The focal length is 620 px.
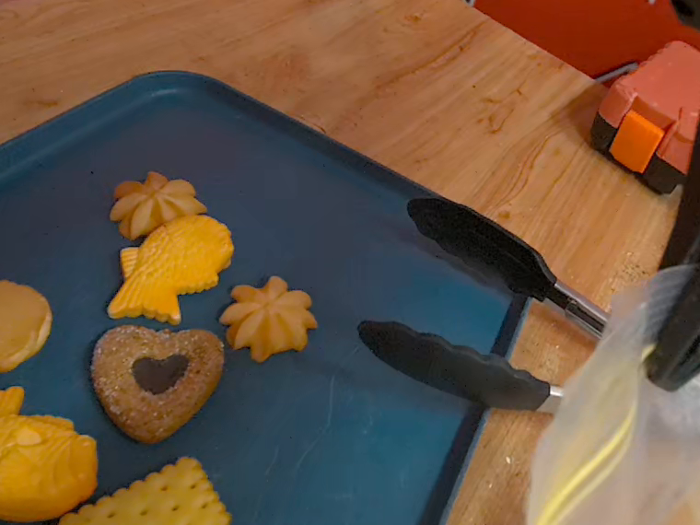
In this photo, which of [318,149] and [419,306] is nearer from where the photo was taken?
[419,306]

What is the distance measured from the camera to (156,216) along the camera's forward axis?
0.34 meters

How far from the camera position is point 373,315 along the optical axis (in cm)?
33.6

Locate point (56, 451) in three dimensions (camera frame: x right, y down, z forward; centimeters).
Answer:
(-9.8, 6.3, 25.0)

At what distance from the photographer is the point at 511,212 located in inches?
16.83

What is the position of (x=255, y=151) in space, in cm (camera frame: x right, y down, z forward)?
(-5.2, -6.3, 41.3)

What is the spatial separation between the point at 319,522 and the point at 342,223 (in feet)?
0.57

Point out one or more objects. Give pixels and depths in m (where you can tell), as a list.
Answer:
- brown heart cookie (156, 377): 0.283 m
- clear resealable bag (621, 520)

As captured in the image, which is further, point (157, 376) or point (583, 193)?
point (583, 193)

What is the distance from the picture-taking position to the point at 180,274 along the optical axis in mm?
320

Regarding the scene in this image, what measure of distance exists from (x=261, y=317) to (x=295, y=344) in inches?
0.77

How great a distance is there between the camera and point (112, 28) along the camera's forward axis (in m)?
0.48

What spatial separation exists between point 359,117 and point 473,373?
0.802ft

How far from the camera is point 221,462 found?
270 mm

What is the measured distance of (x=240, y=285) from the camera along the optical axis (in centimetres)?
33.7

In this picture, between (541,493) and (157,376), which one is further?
(157,376)

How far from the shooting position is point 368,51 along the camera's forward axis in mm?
539

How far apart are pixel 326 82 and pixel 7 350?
290 millimetres
